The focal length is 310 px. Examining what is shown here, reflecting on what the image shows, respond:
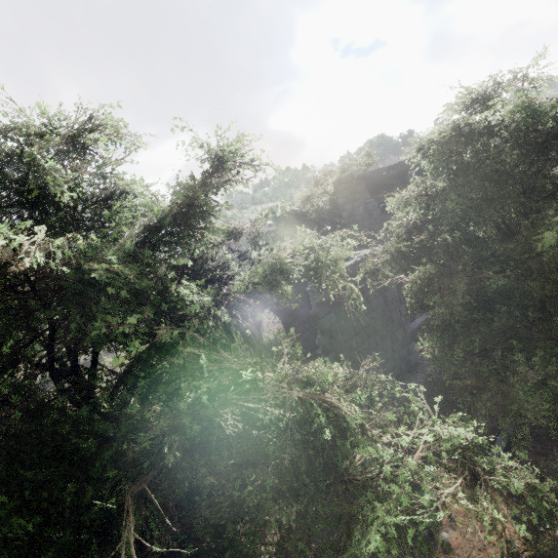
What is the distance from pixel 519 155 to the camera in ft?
16.1

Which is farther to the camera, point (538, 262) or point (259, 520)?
point (538, 262)

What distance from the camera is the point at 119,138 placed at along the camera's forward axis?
411 cm

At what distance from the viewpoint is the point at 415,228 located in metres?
8.22

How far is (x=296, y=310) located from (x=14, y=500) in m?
14.6

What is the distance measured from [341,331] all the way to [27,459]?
929cm

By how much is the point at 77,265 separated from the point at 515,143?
6.26m

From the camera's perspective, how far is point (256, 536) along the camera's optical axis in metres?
3.20

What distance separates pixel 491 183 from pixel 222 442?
633 cm

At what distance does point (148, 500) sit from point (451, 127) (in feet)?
24.9

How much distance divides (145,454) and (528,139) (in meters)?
6.27

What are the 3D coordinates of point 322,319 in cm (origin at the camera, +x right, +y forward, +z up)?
(145, 1049, -134)

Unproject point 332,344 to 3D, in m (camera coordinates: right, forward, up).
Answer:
(1.81, 10.73, -2.23)

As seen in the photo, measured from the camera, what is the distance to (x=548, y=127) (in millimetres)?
4905

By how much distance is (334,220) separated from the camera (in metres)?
25.1

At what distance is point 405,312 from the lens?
42.6ft

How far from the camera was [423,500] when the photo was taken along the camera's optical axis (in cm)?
226

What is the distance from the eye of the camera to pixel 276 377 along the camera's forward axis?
2798 mm

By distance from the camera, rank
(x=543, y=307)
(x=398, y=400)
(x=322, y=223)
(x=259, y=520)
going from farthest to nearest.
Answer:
(x=322, y=223) → (x=398, y=400) → (x=543, y=307) → (x=259, y=520)

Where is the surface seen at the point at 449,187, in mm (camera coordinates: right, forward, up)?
(3259, 5955, 1748)

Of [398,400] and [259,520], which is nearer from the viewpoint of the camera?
[259,520]

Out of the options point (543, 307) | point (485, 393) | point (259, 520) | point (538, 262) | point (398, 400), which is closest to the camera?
point (259, 520)

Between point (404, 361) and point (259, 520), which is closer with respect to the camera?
point (259, 520)
